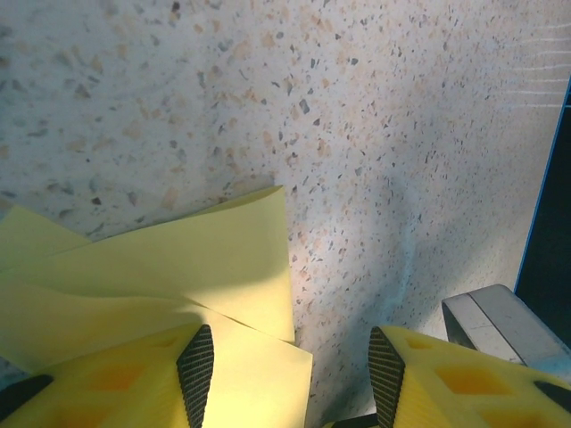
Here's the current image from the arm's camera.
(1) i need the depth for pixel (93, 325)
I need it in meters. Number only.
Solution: 0.072
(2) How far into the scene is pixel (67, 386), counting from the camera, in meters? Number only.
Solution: 0.060
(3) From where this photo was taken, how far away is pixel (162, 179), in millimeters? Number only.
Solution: 77
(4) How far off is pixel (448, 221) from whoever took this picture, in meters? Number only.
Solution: 0.223
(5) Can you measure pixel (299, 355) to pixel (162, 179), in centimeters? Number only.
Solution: 8.8
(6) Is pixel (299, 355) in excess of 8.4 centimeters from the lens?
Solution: Yes
